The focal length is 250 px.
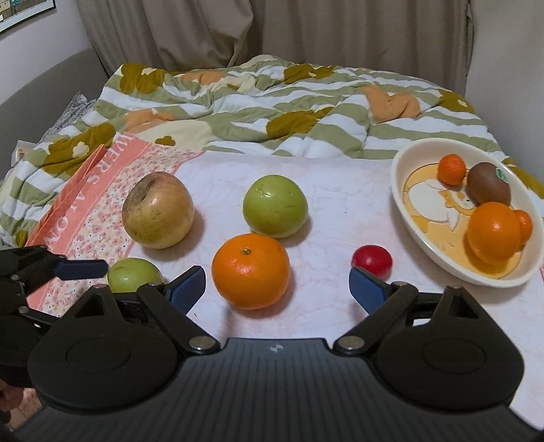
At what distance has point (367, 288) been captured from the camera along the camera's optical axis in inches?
4.35

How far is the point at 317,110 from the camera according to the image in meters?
0.75

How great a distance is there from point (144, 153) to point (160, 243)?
249 mm

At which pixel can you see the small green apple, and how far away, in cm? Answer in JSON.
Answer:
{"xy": [134, 274], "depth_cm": 16.4}

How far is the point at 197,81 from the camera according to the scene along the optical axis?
0.91 m

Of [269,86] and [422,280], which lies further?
[269,86]

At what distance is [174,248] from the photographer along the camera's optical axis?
23.3 centimetres

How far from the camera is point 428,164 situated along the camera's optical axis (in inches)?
10.36

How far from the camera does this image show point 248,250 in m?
0.17

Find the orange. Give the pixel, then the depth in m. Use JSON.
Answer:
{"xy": [251, 270], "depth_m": 0.165}

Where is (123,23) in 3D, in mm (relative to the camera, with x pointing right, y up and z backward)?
(-870, 1072, -963)

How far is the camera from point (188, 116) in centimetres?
80.8

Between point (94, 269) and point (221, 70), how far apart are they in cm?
116.7

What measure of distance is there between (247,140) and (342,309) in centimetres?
58.1

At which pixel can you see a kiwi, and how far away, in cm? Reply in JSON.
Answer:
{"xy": [489, 184], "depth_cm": 19.7}

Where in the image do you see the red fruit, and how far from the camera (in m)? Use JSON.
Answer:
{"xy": [371, 260], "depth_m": 0.181}

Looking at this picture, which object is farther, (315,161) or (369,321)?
(315,161)

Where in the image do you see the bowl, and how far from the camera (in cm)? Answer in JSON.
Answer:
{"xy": [408, 218], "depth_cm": 18.7}

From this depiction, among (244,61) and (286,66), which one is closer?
(286,66)

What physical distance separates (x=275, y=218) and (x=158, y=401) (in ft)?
0.56

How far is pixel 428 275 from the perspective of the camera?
186 mm

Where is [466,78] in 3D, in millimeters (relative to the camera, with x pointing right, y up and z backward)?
(964, 662, -880)
